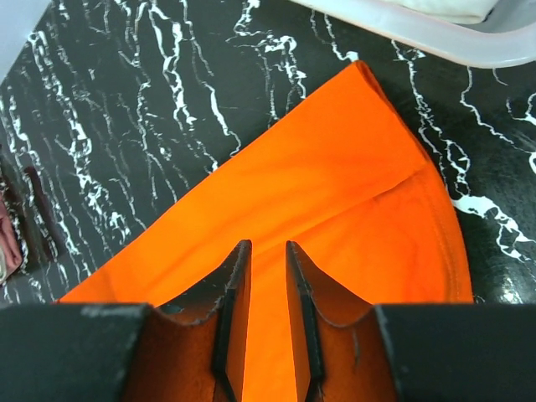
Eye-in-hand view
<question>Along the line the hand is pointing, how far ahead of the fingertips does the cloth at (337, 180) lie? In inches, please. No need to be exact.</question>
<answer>5 inches</answer>
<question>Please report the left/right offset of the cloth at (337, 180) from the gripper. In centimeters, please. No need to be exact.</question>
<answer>right: 6 centimeters</answer>
